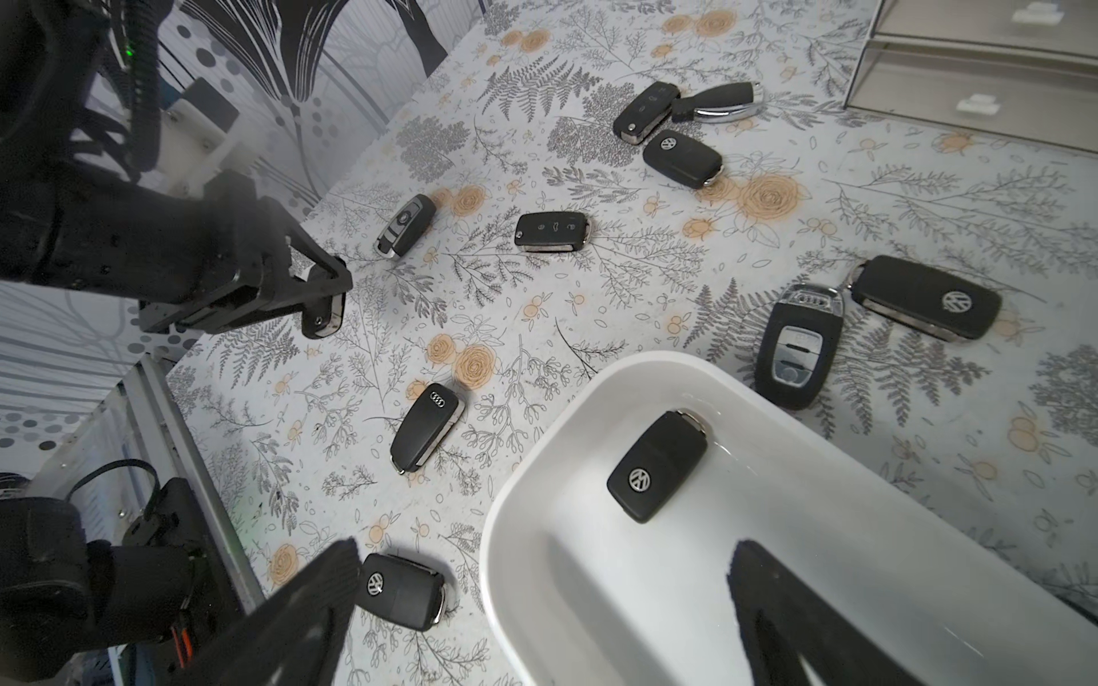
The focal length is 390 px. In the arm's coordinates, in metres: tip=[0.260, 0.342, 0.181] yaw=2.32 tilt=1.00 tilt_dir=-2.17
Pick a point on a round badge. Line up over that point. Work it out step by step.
Round badge: pixel (640, 481)
Going straight down, the gripper lands at: (631, 567)
Gap right in the image ~ 0.012 m
Gap up in the image ~ 0.042 m
Image right, in the arm's axes = (cos(yaw), sin(yaw)) = (cos(2.32), sin(2.32)) = (-0.681, 0.732)
Image up, in the arm's axes = (-sin(yaw), cos(yaw)) = (-0.732, -0.681)
Move = gap right * image right + gap up * image up = 0.012 * (-0.681, 0.732) + 0.042 * (-0.732, -0.681) = (-0.039, -0.020) m
New position = tip + move = (0.260, 0.342) + (-0.039, -0.020) = (0.221, 0.322) m
Distance to move = sqrt((-0.039)**2 + (-0.020)**2) = 0.044 m
Lined up before moving (within 0.02 m)? 0.044 >= 0.02, so no
